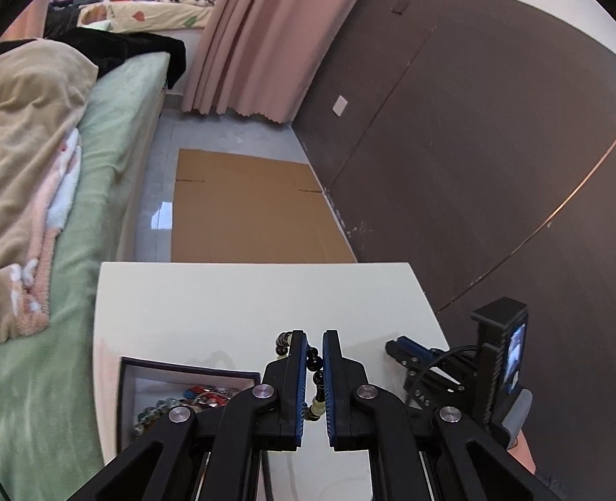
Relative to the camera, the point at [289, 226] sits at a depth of 104.7cm.
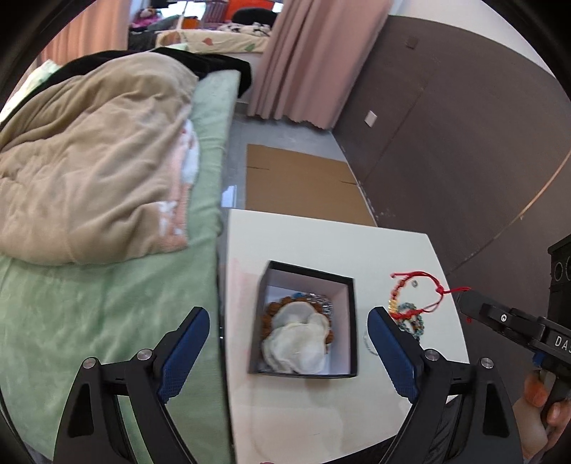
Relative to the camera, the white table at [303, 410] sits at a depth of 20.1cm.
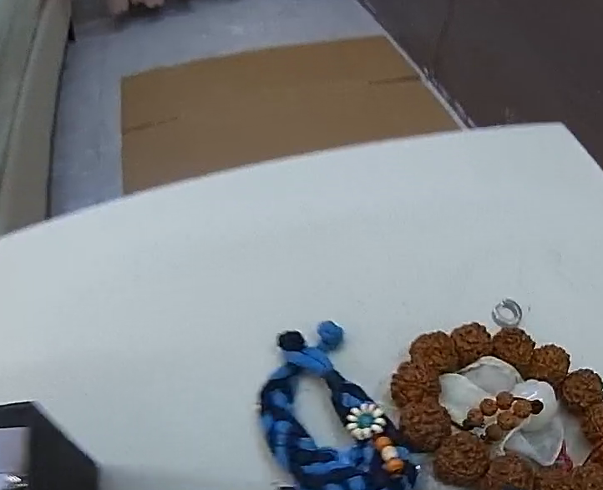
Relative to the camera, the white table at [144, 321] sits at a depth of 21.6cm.
